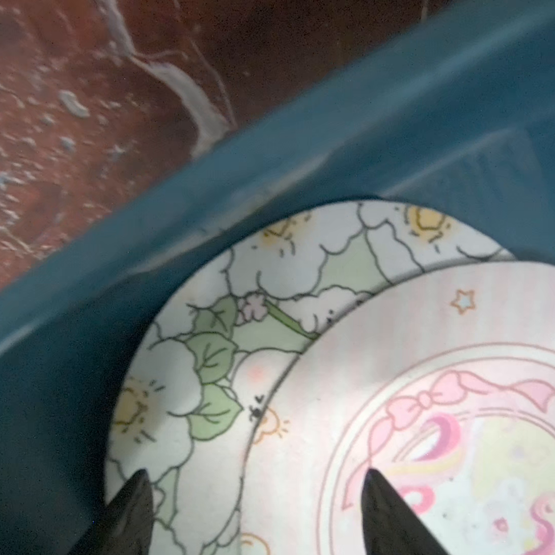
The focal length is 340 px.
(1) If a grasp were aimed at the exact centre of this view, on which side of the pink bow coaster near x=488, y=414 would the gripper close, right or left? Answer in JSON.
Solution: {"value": "left"}
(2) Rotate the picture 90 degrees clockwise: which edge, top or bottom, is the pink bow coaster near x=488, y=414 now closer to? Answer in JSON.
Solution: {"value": "bottom"}
